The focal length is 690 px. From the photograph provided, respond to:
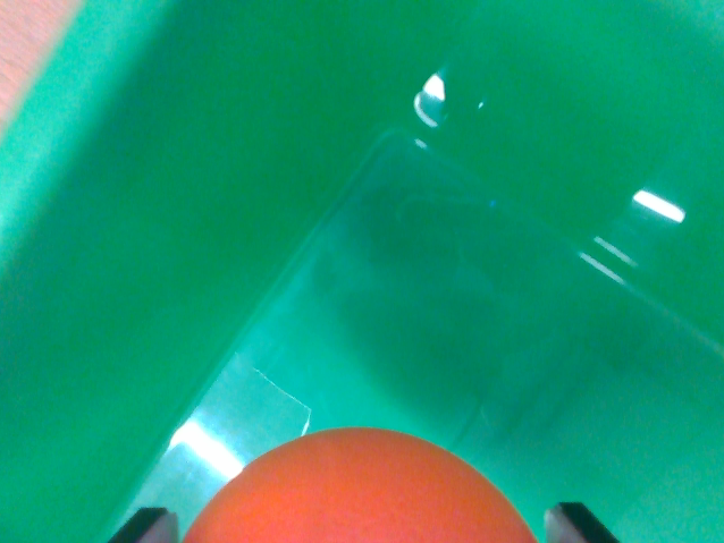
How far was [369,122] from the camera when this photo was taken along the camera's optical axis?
0.212m

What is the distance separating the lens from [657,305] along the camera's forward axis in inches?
8.92

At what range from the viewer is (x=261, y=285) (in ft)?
0.742

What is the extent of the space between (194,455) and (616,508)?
0.145 metres

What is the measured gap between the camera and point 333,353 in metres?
0.236

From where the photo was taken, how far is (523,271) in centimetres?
22.9

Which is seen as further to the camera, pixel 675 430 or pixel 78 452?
pixel 675 430

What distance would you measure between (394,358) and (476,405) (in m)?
0.032

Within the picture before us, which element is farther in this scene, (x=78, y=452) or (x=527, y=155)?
(x=527, y=155)

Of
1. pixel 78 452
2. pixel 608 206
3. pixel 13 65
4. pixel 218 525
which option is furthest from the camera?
pixel 13 65

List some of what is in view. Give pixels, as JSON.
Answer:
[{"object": "green bin", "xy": [135, 248]}]

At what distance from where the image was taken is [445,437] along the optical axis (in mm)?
236

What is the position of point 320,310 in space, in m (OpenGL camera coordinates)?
(-0.014, -0.013, -0.235)

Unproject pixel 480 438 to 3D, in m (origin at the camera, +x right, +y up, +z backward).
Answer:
(0.040, -0.057, -0.235)

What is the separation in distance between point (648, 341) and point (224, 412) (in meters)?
0.145

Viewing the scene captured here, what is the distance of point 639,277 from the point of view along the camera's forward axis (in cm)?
22.4

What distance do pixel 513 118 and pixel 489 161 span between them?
1.5 cm

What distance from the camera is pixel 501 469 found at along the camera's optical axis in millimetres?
236
